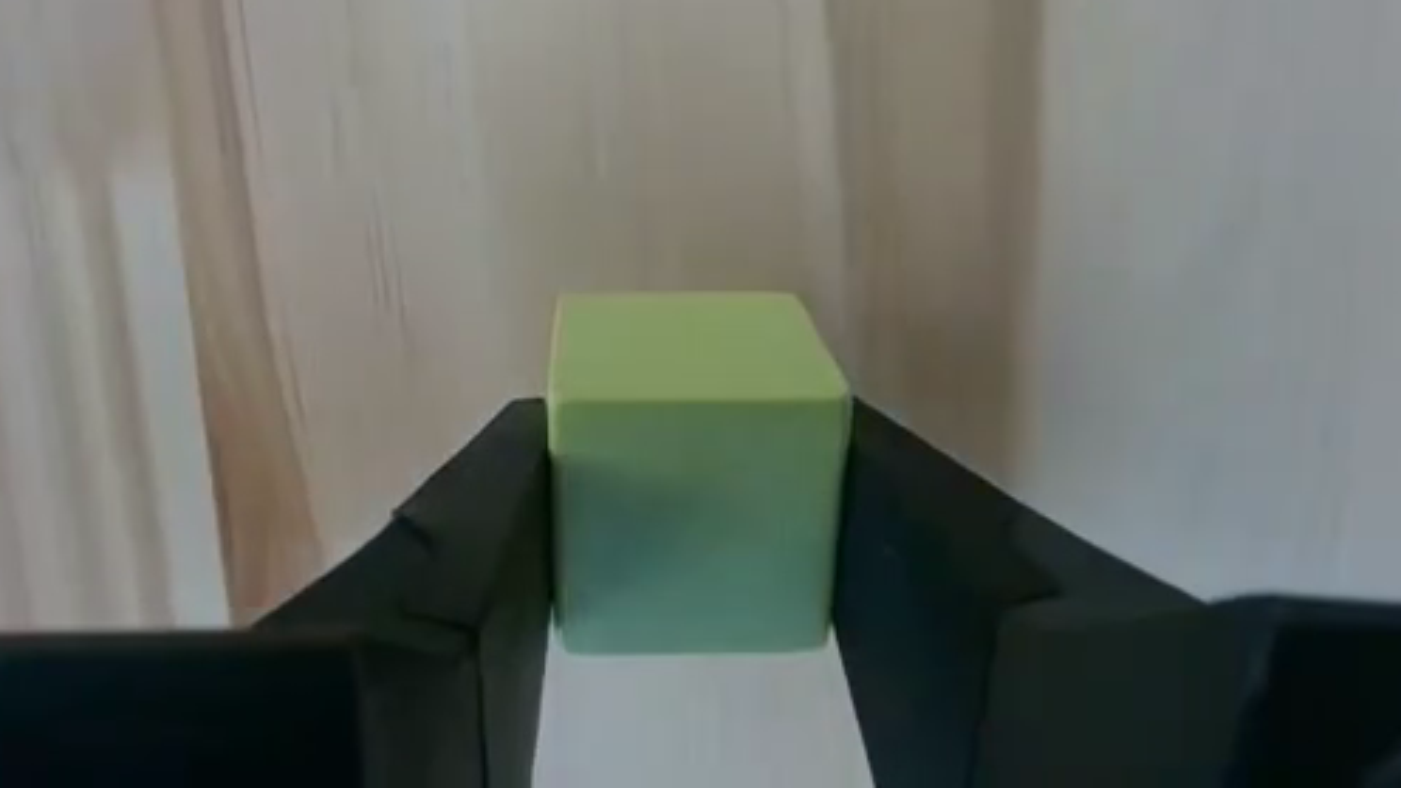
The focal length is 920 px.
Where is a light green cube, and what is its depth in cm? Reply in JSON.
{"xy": [696, 450], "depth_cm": 8.7}
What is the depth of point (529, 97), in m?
0.128
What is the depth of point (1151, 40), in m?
0.127
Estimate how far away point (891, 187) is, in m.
0.128
